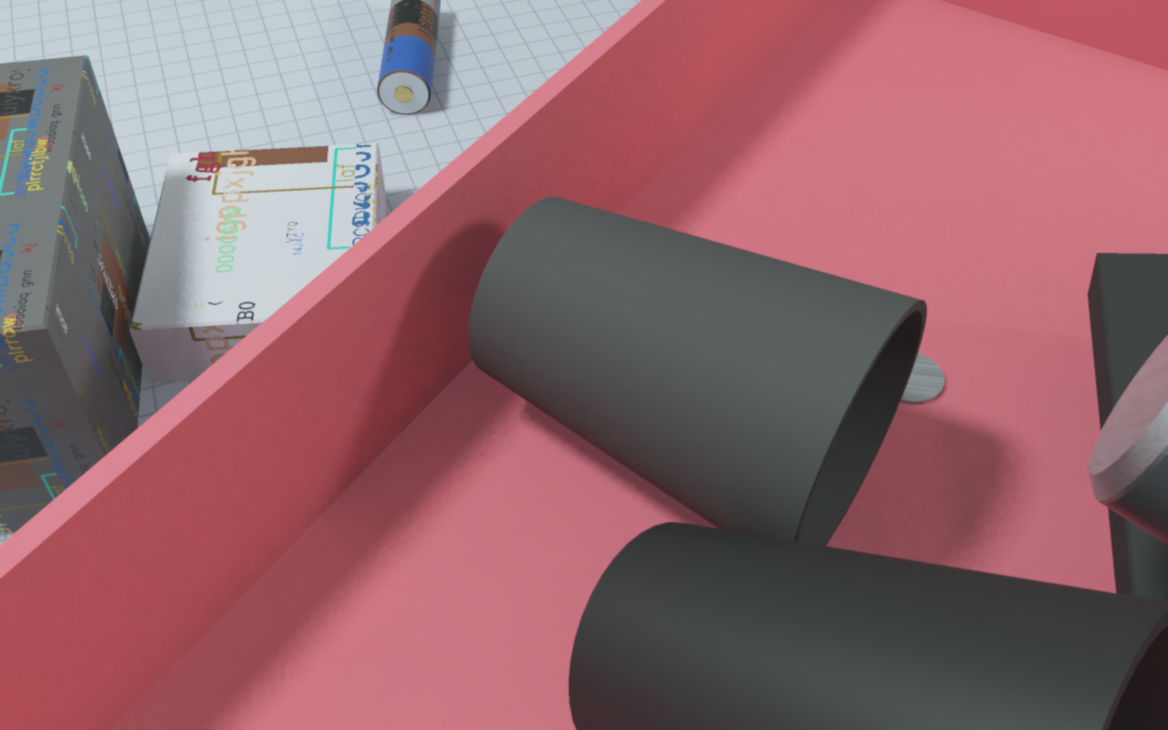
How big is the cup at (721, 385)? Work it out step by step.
Actual size ≈ 12.4 cm
Edge pixels: (470, 315), (886, 432)
Apparent size = √((886 − 470)² + (432 − 315)²) = 432 px
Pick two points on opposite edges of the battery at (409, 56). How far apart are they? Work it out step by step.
Actual size ≈ 2.0 cm
Edge pixels: (382, 53), (434, 59)
Apparent size = √((434 − 382)² + (59 − 53)²) = 52 px
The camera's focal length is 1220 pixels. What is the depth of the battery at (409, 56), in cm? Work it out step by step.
Depth = focal length × actual size ÷ apparent size = 1220 × 2.0 ÷ 52 = 46.9 cm
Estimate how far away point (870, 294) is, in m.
0.302
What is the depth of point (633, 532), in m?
0.344
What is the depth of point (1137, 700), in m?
0.252
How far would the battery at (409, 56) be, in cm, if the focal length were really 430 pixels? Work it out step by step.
Depth = focal length × actual size ÷ apparent size = 430 × 2.0 ÷ 52 = 16.5 cm
